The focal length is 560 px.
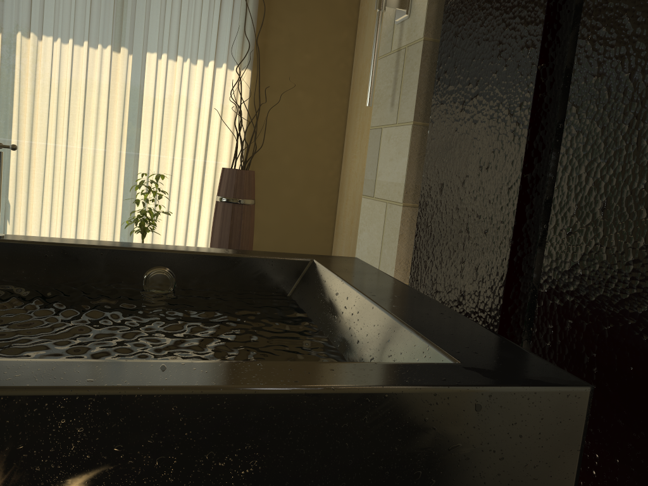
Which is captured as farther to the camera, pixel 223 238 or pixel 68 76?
pixel 68 76

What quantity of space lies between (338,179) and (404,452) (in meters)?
3.32

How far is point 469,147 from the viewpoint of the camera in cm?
173

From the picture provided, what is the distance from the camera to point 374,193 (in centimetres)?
243

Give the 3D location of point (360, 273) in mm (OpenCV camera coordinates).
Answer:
(101, 107, 1550)

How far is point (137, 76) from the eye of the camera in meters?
3.52

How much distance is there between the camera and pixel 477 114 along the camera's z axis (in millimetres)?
1706

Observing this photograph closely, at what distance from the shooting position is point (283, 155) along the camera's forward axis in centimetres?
387

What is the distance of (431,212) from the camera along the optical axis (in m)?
1.95

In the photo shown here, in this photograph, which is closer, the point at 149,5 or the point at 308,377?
the point at 308,377

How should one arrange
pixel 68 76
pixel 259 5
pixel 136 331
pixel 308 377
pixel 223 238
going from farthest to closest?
pixel 259 5
pixel 68 76
pixel 223 238
pixel 136 331
pixel 308 377

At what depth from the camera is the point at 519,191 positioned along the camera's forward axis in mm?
1480

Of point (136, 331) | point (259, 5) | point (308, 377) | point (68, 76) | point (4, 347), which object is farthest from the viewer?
point (259, 5)

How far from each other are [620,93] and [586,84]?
0.11 metres

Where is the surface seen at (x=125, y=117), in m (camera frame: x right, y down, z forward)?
(-1.24, -0.73, 3.51)

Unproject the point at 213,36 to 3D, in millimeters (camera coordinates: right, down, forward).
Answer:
(-710, -1274, 3609)

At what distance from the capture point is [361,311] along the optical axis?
123cm

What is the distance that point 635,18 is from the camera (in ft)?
3.76

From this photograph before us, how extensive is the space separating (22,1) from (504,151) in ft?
10.1

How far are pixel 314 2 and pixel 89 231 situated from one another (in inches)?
83.2

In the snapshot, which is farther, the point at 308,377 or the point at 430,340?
the point at 430,340

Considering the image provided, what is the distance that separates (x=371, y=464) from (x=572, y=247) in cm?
78

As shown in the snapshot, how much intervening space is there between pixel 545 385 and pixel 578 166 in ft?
2.14
